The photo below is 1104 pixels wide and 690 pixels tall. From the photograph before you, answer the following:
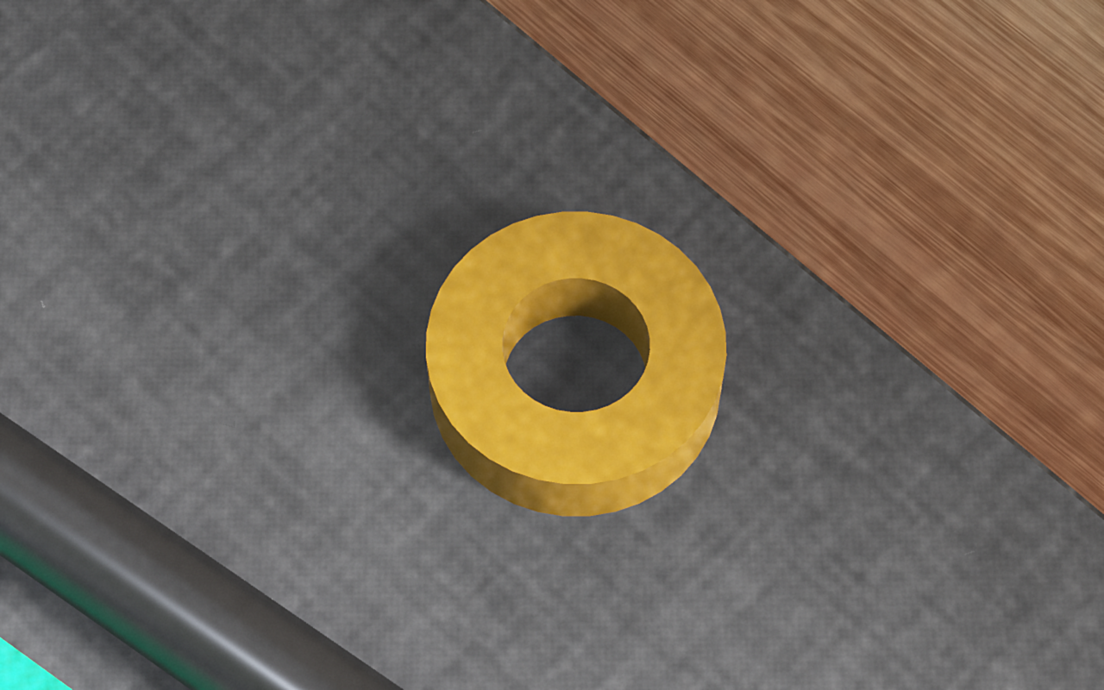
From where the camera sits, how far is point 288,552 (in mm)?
528

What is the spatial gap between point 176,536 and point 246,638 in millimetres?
30

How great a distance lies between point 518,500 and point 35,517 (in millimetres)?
103

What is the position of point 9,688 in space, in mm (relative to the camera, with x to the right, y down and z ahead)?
(-114, 72, 515)

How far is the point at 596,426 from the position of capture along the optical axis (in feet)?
1.706

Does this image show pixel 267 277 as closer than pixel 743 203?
Yes

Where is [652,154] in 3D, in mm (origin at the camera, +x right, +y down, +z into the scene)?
(23, -44, 570)

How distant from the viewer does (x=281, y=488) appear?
0.534 m

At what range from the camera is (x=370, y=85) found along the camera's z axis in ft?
1.894

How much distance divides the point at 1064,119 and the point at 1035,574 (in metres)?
0.120

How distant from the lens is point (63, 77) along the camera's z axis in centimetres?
57.8

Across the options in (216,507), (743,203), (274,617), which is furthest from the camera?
(743,203)

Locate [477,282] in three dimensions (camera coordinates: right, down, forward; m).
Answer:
(-0.016, -0.014, 0.534)

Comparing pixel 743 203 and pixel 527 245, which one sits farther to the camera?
pixel 743 203

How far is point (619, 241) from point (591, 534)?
65mm

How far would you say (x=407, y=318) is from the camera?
0.552 metres

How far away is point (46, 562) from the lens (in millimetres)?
504

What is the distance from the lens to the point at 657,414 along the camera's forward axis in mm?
521

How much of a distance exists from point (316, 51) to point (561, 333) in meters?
0.094

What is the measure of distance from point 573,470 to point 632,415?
0.018 meters

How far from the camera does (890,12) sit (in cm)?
60.9

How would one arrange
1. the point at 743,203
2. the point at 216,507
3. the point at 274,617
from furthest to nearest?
the point at 743,203
the point at 216,507
the point at 274,617

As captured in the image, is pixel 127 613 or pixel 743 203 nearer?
pixel 127 613
